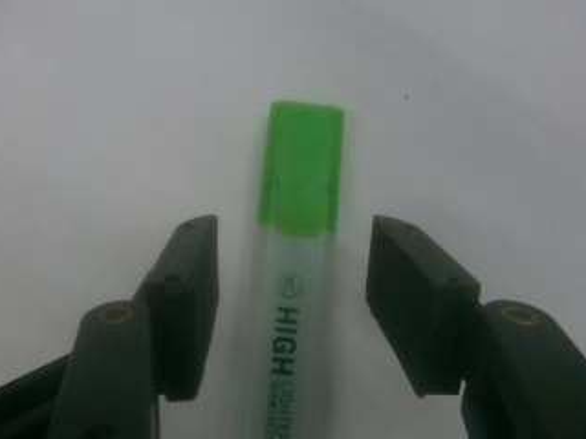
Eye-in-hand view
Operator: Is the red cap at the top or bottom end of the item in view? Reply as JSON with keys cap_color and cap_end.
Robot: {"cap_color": "green", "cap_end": "top"}
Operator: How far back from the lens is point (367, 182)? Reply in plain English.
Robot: The camera is 15.0 centimeters from point (367, 182).
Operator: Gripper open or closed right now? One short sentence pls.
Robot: The gripper is open.
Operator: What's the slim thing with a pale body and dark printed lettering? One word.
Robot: Highlighter
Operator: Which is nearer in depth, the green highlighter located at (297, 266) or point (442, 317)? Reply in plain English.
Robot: The nearer one is point (442, 317).
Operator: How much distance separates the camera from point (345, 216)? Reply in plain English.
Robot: The camera is 14.7 centimeters from point (345, 216).
